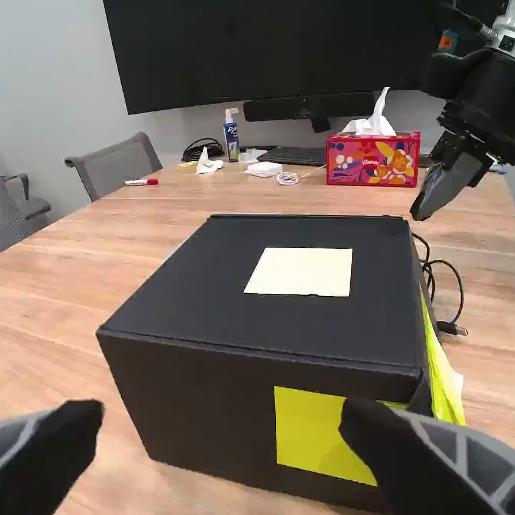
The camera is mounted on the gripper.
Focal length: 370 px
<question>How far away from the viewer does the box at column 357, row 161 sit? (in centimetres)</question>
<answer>About 90.6 centimetres</answer>
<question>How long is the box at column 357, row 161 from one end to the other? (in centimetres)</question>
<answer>About 22.3 centimetres</answer>
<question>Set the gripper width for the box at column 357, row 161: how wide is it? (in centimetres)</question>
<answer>About 12.0 centimetres</answer>
